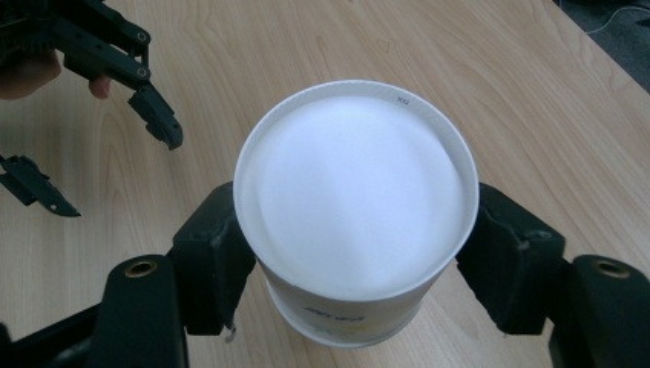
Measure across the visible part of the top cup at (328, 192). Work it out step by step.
Real size ≈ 5.4 cm
Edges: (249, 137), (440, 270)
Apparent size = √((440 − 249)² + (270 − 137)²) = 233 px
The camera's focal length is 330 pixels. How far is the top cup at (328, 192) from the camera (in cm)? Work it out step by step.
Distance = focal length × real size ÷ apparent size = 330 × 5.4 ÷ 233 = 7.6 cm
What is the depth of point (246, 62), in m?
0.337
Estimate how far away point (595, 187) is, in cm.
26.5
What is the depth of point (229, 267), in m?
0.073
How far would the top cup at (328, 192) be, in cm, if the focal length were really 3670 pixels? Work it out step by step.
Distance = focal length × real size ÷ apparent size = 3670 × 5.4 ÷ 233 = 85.1 cm
